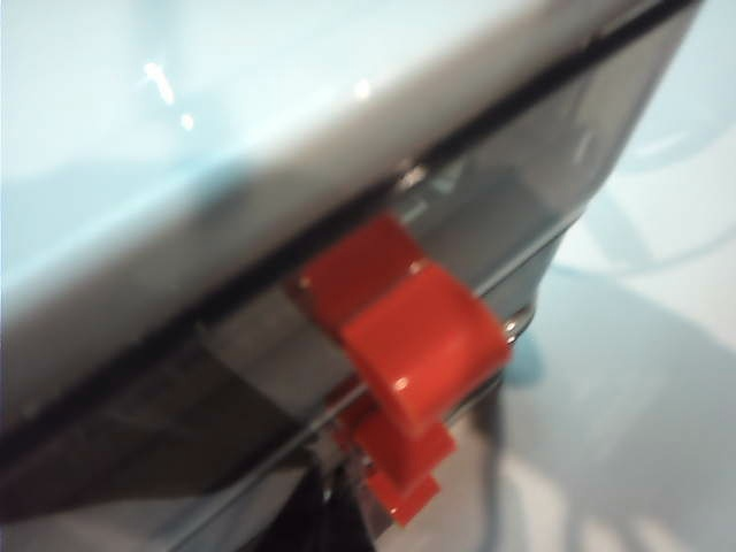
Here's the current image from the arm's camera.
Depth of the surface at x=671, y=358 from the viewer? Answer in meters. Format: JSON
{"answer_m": 0.198}
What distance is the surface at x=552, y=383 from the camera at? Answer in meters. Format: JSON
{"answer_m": 0.194}
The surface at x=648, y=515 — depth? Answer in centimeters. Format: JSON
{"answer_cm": 17.0}
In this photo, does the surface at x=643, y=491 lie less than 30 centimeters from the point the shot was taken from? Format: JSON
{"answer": true}
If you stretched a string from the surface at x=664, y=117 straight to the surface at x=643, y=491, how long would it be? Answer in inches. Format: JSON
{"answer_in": 7.3}
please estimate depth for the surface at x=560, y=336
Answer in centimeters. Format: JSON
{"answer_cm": 20.3}
